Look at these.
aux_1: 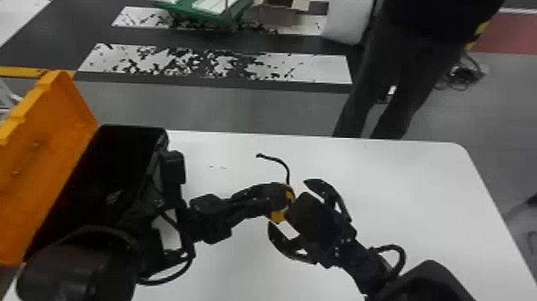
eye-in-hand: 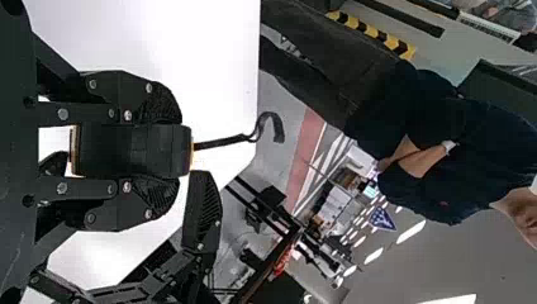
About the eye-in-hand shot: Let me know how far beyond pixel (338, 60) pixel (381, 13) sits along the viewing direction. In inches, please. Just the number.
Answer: 53.8
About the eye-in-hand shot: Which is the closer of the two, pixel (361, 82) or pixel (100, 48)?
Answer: pixel (100, 48)
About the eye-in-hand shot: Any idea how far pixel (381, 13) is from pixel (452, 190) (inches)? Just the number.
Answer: 78.4
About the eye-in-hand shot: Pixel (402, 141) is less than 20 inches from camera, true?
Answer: no
